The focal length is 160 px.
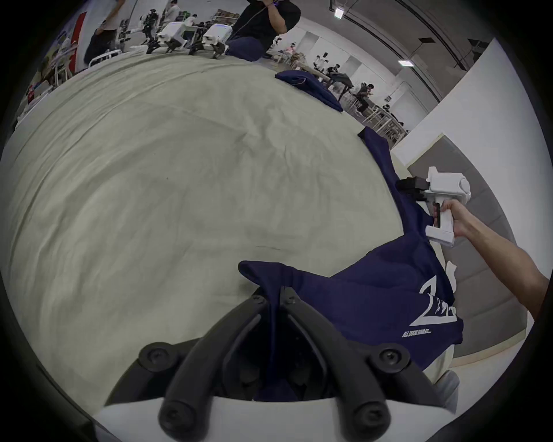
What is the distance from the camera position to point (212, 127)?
0.18 metres

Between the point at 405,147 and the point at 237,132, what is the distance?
4.940 ft

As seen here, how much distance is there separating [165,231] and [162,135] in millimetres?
127

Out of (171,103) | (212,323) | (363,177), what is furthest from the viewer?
(363,177)

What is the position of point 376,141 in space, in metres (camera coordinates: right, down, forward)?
(0.348, -0.283, 0.462)

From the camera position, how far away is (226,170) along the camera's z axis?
0.16m

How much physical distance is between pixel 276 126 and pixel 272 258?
0.737 feet

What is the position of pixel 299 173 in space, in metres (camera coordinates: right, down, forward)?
(0.029, -0.064, 0.210)

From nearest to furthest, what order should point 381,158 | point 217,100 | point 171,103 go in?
point 171,103 → point 217,100 → point 381,158

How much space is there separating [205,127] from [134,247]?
0.17 m

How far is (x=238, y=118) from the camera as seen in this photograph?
8.65 inches

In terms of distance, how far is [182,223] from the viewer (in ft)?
0.38

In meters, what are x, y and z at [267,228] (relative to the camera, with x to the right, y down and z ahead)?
(-0.008, 0.007, 0.150)

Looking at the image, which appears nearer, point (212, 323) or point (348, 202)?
point (212, 323)

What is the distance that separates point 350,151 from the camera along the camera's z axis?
13.83 inches

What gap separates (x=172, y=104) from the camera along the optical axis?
0.18 meters

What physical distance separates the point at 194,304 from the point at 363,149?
0.55m

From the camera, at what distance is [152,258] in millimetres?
95

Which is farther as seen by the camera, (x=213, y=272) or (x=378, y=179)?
(x=378, y=179)

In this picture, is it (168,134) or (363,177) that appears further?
(363,177)

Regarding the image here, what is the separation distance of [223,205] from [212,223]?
0.070ft

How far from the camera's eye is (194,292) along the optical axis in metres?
0.10

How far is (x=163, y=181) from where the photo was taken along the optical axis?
12.5cm
